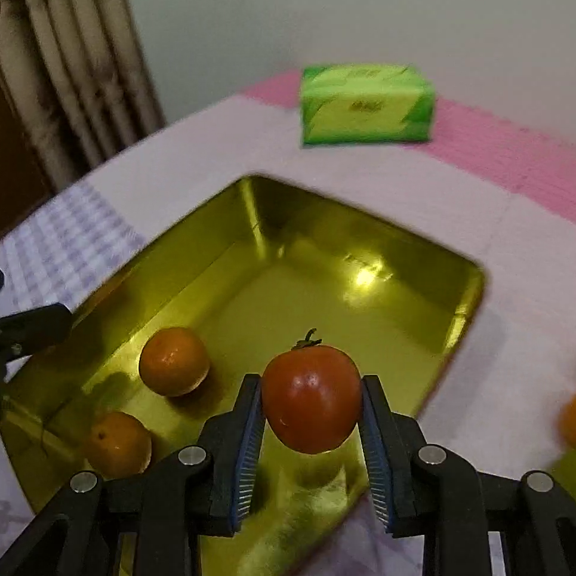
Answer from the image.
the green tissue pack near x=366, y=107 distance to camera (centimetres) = 30.8
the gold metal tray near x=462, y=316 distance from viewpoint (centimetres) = 19.6
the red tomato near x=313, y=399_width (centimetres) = 3.1
